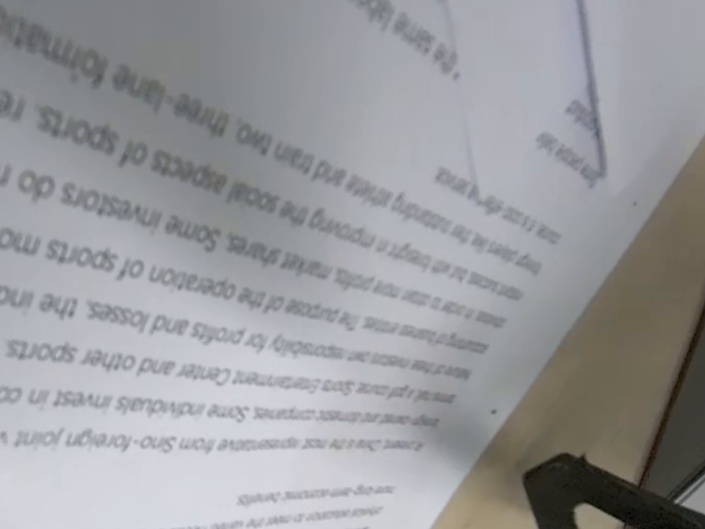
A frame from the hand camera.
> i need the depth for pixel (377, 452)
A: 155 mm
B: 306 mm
A
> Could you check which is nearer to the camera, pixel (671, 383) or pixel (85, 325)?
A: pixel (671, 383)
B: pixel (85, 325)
B
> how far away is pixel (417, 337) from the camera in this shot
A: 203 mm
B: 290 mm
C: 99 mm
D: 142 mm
D
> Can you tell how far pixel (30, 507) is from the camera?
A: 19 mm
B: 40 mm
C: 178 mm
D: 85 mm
D
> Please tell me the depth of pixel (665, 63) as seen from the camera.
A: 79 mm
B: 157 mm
B
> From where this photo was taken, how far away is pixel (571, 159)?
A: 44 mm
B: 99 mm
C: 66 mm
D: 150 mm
D
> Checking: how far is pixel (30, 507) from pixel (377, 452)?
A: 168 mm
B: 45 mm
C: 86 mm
C
